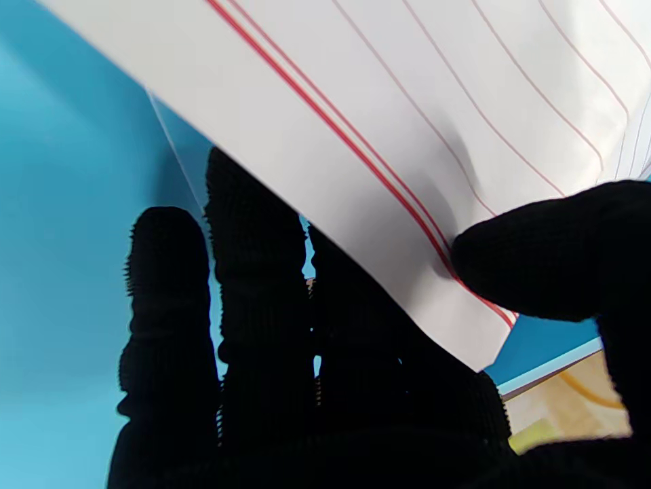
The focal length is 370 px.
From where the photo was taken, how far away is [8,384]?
5.79 inches

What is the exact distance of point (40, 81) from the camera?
3.48 inches

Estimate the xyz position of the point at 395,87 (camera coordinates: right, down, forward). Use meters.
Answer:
(0.021, -0.047, 0.110)

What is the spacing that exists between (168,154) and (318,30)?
5.5 centimetres

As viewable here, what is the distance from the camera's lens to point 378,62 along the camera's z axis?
4.14 inches

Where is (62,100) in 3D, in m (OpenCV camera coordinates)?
(-0.065, -0.036, 0.092)

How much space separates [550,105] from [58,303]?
0.642 feet

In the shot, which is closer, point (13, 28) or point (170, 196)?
point (13, 28)

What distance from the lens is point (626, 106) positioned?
0.15 m

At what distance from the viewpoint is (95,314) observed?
14.0 centimetres

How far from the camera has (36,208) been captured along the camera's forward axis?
0.354ft

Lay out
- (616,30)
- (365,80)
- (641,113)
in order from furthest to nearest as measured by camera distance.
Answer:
(641,113), (616,30), (365,80)

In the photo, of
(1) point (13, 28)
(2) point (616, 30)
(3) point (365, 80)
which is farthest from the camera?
(2) point (616, 30)

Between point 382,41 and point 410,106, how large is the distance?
2.1 centimetres

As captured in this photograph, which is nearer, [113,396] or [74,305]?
[74,305]

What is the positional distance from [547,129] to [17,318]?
8.21 inches

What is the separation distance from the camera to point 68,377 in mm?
156

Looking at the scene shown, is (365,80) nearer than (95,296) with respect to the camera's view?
Yes

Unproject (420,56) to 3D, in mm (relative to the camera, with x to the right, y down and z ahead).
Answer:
(28, -56, 109)

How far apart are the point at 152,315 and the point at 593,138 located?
18.6 centimetres

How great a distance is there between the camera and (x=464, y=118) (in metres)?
0.12

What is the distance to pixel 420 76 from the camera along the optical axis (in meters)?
0.11
